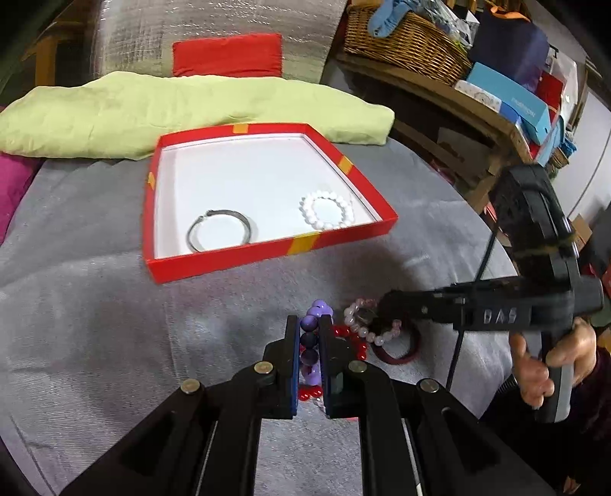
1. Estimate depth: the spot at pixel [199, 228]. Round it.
Approximately 22 centimeters.
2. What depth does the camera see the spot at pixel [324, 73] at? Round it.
I'd say 82 centimeters.
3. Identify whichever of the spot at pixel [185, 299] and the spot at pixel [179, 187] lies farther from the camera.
The spot at pixel [179, 187] is more distant.
